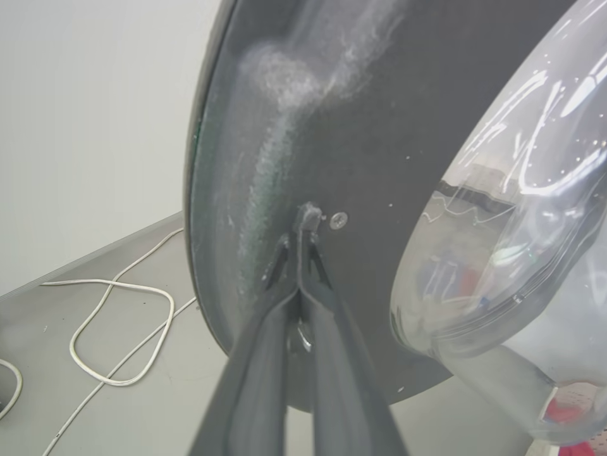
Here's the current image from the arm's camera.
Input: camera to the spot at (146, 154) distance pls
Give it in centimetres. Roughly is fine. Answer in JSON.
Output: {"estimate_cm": 80}
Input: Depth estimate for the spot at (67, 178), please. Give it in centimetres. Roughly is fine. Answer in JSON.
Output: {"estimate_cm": 70}
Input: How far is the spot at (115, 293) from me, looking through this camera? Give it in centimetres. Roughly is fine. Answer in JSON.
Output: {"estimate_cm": 79}
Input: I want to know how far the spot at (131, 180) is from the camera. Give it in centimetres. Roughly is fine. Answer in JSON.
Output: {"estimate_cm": 80}
